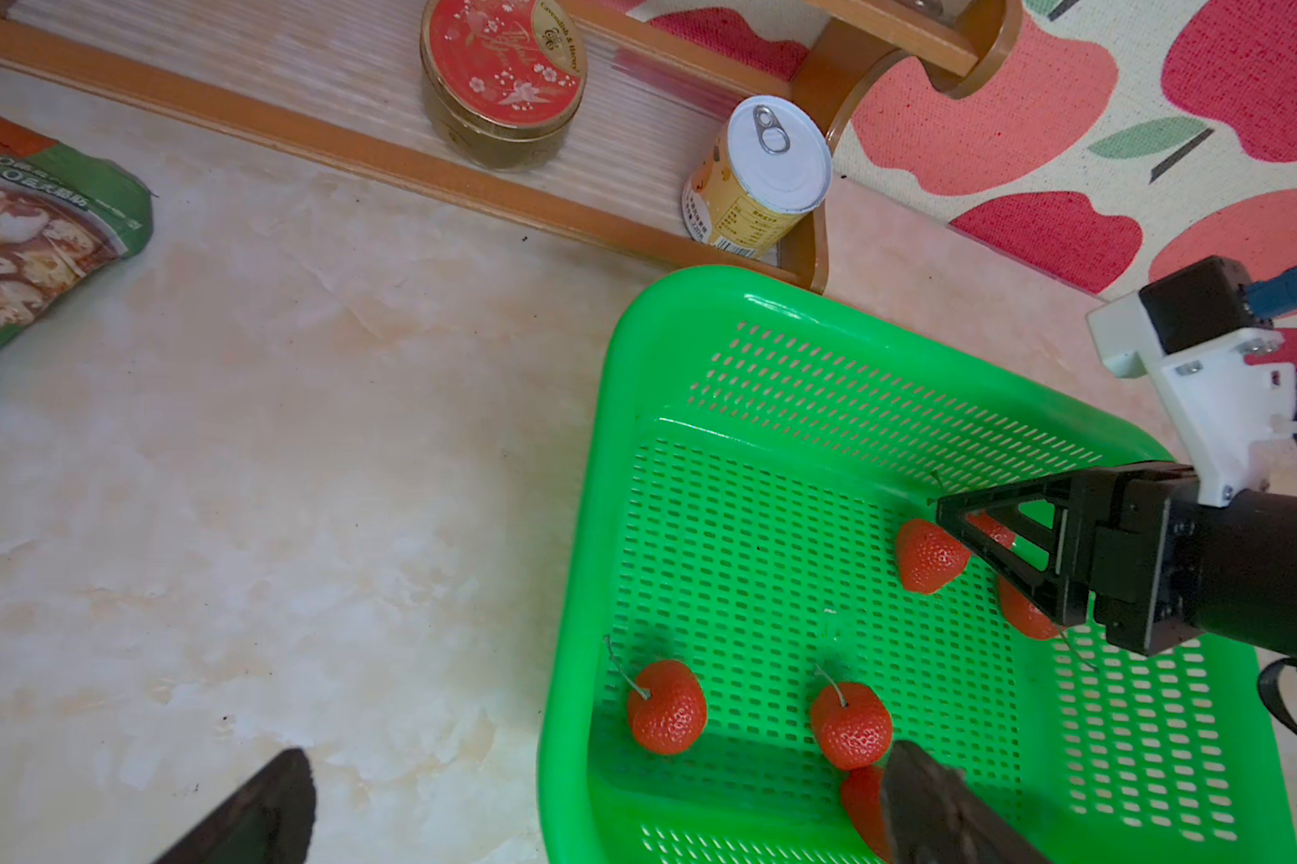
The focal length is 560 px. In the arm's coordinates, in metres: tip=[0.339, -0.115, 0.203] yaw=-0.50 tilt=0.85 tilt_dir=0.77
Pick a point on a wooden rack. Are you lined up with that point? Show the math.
Wooden rack: pixel (268, 51)
Where the gripper would land if lowered vertically: (464, 701)
Offset right in the image ~ -0.138 m
Offset up in the image ~ 0.340 m
Image right, in the arm's axes = (cos(yaw), sin(yaw)) = (cos(-0.50), sin(-0.50)) = (0.878, -0.479)
Image up, in the arm's axes = (-sin(yaw), cos(yaw)) = (0.479, 0.878)
Move = offset right * image right + offset up * image up = -0.138 * (0.878, -0.479) + 0.340 * (0.479, 0.878) = (0.042, 0.365) m
Target = tip + move = (0.339, -0.115) + (0.042, 0.365) = (0.381, 0.250) m
Distance to move = sqrt(0.042**2 + 0.365**2) = 0.367 m
Lined up (within 0.02 m)? 0.367 >= 0.02, so no
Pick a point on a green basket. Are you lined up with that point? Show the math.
Green basket: pixel (786, 416)
Where the gripper would land if lowered vertically: (464, 701)
Offset right in the image ~ 0.172 m
Offset up in the image ~ 0.143 m
Image right, in the arm's axes = (cos(yaw), sin(yaw)) = (cos(-0.50), sin(-0.50)) = (0.878, -0.479)
Image up, in the arm's axes = (-sin(yaw), cos(yaw)) = (0.479, 0.878)
Move = offset right * image right + offset up * image up = 0.172 * (0.878, -0.479) + 0.143 * (0.479, 0.878) = (0.220, 0.043) m
Target = tip + move = (0.339, -0.115) + (0.220, 0.043) = (0.559, -0.072) m
Distance to move = sqrt(0.220**2 + 0.043**2) = 0.224 m
Lined up (within 0.02 m)? 0.224 >= 0.02, so no
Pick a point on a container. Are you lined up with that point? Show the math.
Container: pixel (502, 48)
Where the gripper would land if lowered vertically: (464, 701)
Offset right in the image ~ -0.006 m, ignoring height (the point only appears right of the landing spot because of the viewpoint)
Offset up in the image ~ 0.334 m
Image right, in the arm's axes = (cos(yaw), sin(yaw)) = (cos(-0.50), sin(-0.50)) = (0.878, -0.479)
Image up, in the arm's axes = (-sin(yaw), cos(yaw)) = (0.479, 0.878)
Move = offset right * image right + offset up * image up = -0.006 * (0.878, -0.479) + 0.334 * (0.479, 0.878) = (0.155, 0.296) m
Target = tip + move = (0.339, -0.115) + (0.155, 0.296) = (0.494, 0.181) m
Distance to move = sqrt(0.155**2 + 0.296**2) = 0.334 m
Lined up (within 0.02 m)? 0.334 >= 0.02, so no
